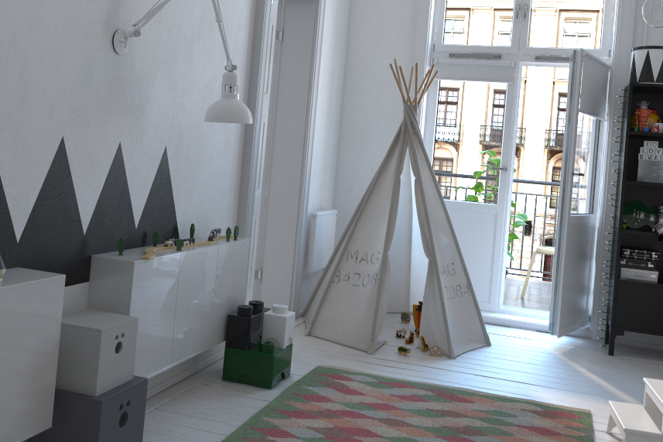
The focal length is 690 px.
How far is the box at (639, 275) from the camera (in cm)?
434.0
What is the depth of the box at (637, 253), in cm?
434.4
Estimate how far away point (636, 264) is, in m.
4.316
